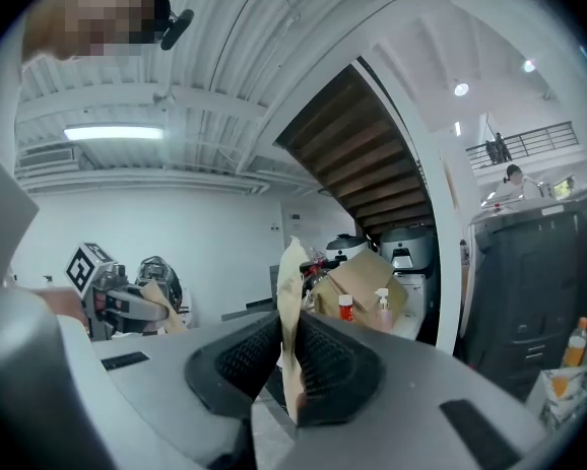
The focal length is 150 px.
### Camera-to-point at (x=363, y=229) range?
approx. 2.87 m

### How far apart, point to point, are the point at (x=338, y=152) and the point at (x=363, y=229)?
approx. 1.65 m

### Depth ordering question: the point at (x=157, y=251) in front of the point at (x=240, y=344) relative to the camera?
no

